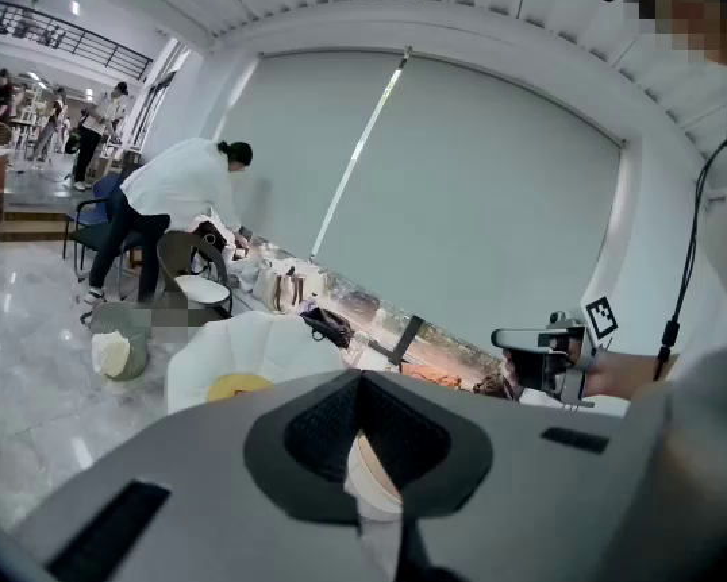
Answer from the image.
Q: How much distance separates the camera from the surface at (450, 153)? Give it in feet. Reply in plain English.
A: The surface at (450, 153) sits 3.4 feet from the camera.
Q: Which has the larger depth value, the surface at (489, 151) or the surface at (216, 234)? Reply in plain English.
A: Ranking the surface at (489, 151) and the surface at (216, 234) by depth, the farther comes out as the surface at (216, 234).
Q: Which would the camera see as farther away: the surface at (445, 165) or the surface at (373, 332)? Reply in plain English.
A: Of the surface at (445, 165) and the surface at (373, 332), the one with the larger depth is the surface at (373, 332).
